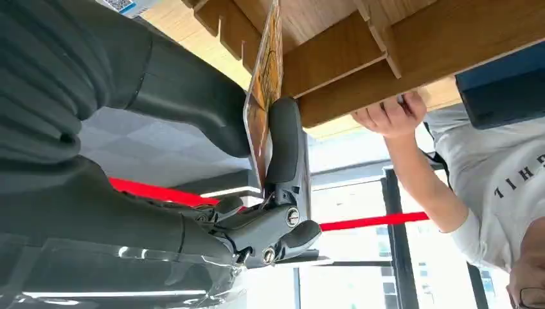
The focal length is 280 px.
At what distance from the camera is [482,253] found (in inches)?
27.66

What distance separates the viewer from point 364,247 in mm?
3435

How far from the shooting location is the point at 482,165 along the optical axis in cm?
76.0

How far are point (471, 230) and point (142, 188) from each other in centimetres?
92.0

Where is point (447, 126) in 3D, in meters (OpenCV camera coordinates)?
(0.543, -0.094, 0.859)

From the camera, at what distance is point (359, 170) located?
11.218ft

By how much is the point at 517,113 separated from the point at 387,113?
0.564 ft

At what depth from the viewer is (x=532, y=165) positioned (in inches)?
26.66

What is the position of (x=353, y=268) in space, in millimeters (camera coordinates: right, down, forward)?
(997, 1385, 3421)

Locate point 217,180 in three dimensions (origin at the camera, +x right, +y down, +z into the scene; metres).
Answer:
(-0.744, 0.321, 3.730)

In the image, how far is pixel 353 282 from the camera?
3378 millimetres

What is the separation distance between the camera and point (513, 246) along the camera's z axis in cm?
67.5

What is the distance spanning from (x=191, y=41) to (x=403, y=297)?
3.353m

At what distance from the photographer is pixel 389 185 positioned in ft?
11.098

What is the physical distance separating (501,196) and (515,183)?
4.2 cm

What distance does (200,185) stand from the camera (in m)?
3.908
